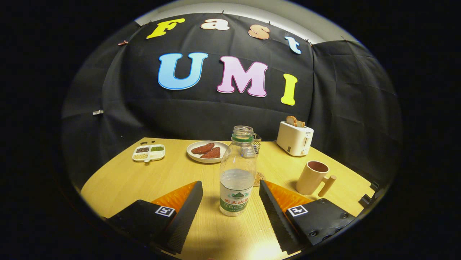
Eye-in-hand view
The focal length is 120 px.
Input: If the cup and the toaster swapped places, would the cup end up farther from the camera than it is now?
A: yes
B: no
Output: A
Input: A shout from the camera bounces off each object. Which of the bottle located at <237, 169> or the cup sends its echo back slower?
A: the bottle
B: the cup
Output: B
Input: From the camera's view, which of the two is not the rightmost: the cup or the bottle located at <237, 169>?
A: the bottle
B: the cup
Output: A
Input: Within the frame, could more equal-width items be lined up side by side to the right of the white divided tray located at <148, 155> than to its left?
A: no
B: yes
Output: B
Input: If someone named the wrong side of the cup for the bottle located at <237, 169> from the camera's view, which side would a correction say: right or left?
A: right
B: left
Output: B
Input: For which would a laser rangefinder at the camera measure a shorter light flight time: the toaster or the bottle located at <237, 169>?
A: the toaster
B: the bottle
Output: B
